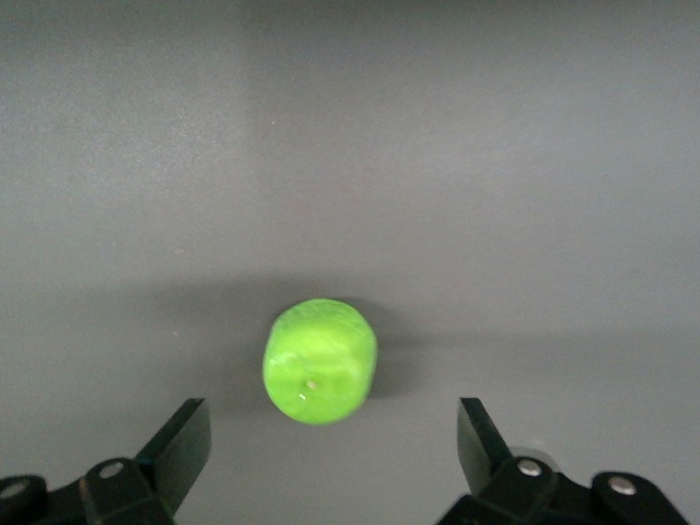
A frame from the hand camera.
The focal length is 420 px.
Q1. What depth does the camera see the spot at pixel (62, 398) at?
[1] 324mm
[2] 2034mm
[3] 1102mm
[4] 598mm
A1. [1]

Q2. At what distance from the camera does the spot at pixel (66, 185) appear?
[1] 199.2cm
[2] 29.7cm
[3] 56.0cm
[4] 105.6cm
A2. [2]

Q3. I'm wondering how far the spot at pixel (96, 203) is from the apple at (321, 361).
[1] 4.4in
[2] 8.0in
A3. [2]

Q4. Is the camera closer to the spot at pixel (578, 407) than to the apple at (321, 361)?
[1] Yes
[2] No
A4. [2]

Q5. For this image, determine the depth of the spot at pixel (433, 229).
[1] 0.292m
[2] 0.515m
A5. [1]

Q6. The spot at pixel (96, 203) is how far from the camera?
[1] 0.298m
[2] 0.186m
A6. [1]

